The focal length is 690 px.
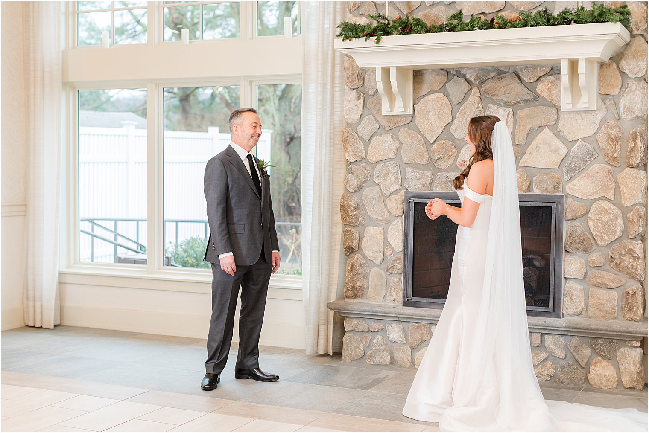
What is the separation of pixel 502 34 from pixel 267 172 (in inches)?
74.7

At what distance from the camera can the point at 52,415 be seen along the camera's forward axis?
343 cm

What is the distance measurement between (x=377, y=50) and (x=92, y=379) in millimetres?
2604

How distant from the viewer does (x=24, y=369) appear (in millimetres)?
4324

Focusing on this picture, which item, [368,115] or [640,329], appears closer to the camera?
[640,329]

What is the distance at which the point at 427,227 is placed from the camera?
438 cm

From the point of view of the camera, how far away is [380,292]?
4.49 m

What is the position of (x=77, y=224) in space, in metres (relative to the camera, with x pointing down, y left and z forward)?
(0.07, 2.09, 5.79)

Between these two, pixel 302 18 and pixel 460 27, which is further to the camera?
pixel 302 18

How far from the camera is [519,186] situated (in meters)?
4.11

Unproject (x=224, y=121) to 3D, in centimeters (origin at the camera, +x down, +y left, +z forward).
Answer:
(-72, 76, 521)

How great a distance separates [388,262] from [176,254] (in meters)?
1.88

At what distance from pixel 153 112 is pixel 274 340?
6.59 ft

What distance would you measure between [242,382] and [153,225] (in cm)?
184

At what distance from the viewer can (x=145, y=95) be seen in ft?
18.0

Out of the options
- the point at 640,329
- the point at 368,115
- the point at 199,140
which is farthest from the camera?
the point at 199,140

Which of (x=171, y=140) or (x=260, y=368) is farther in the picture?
(x=171, y=140)

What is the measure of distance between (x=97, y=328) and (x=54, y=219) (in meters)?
0.96

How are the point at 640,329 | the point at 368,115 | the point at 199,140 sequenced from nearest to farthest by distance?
the point at 640,329 < the point at 368,115 < the point at 199,140

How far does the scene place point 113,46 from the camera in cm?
550

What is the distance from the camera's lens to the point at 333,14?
4.56m

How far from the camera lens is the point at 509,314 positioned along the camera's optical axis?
3320 mm

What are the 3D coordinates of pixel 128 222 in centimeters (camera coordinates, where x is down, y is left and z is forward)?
(5, 160, 560)
